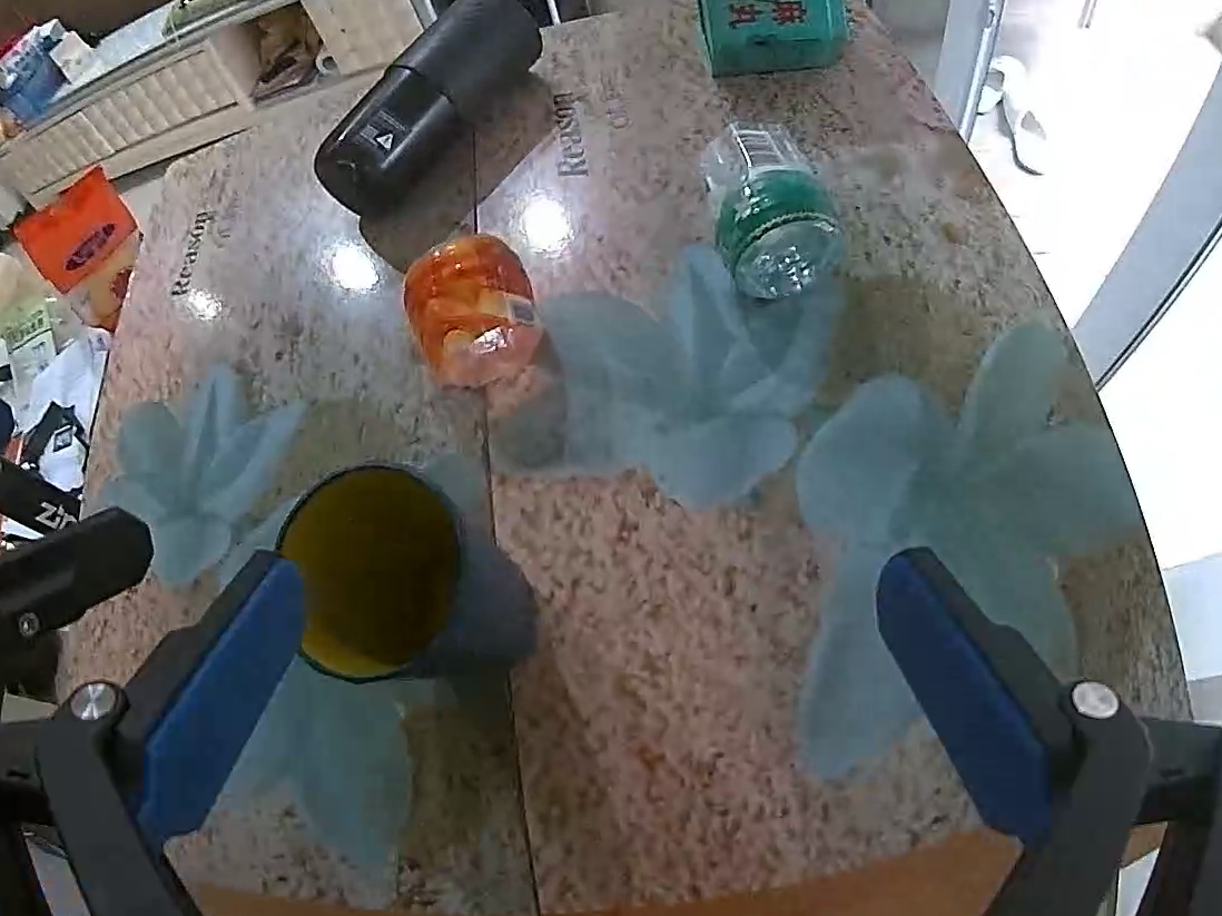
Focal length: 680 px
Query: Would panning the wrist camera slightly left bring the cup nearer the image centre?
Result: Yes.
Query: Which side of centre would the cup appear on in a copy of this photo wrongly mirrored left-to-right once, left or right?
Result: Right.
